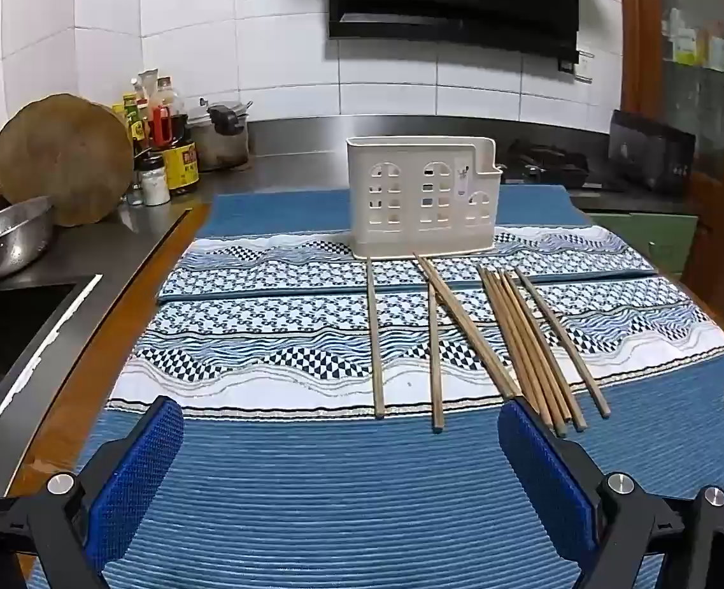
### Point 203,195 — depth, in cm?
That's 82.8 cm.

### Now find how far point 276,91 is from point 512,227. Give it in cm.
They're about 92.5 cm apart.

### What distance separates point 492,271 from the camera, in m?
Somewhere near 0.452 m.

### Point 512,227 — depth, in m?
Its depth is about 0.586 m.

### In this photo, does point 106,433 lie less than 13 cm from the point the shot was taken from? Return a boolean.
false

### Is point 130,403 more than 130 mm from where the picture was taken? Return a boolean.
true

